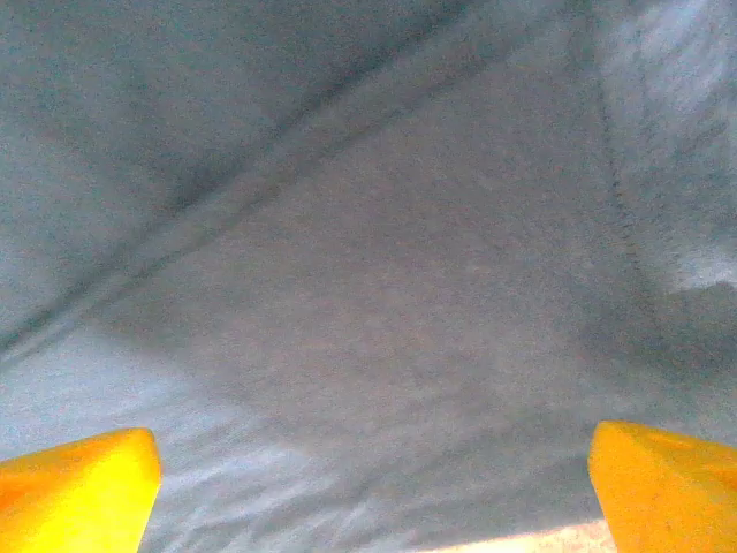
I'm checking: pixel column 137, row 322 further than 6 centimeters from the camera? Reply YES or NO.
YES

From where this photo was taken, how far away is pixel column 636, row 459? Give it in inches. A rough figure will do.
Close to 3 inches.

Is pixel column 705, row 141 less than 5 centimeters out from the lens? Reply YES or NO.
NO

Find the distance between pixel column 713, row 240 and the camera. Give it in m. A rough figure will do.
Its depth is about 0.09 meters.

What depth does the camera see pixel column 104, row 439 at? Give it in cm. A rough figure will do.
8 centimeters, roughly.

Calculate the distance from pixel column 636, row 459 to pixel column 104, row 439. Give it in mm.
Best guess: 98 millimeters.

